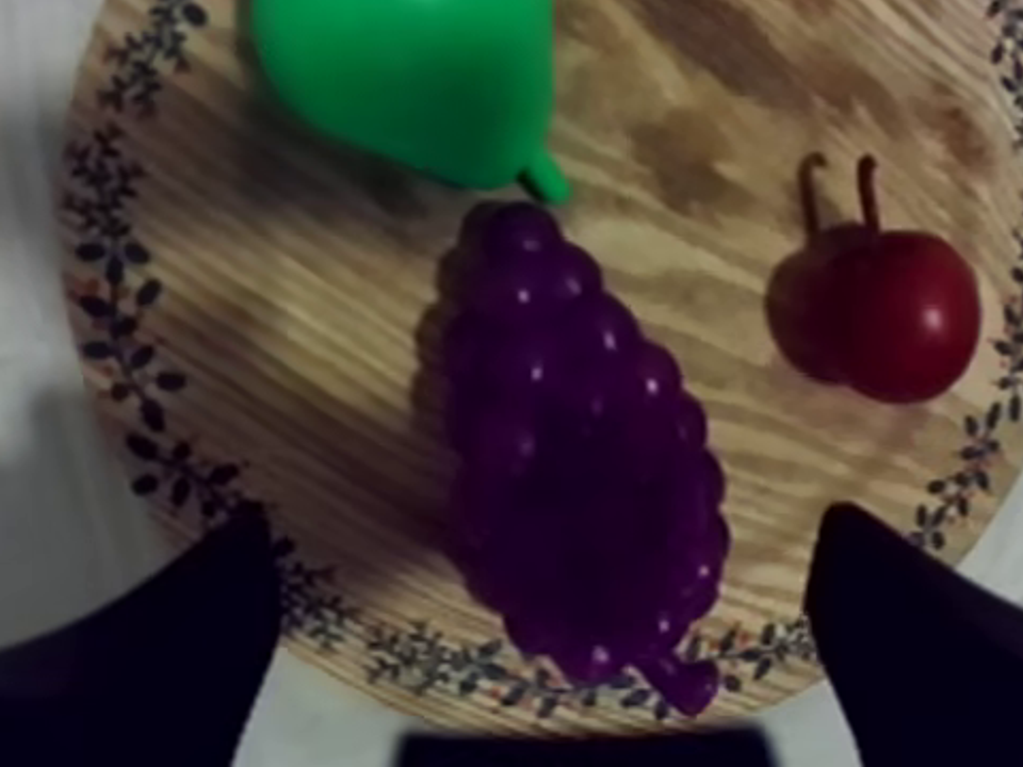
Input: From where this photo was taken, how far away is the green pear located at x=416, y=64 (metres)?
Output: around 0.161 metres
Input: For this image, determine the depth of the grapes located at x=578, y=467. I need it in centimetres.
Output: around 18.4 centimetres
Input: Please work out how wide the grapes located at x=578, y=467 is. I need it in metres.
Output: around 0.061 metres
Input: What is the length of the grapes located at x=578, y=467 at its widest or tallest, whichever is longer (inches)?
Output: around 4.2 inches
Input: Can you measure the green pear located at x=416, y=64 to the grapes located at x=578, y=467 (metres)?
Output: around 0.094 metres
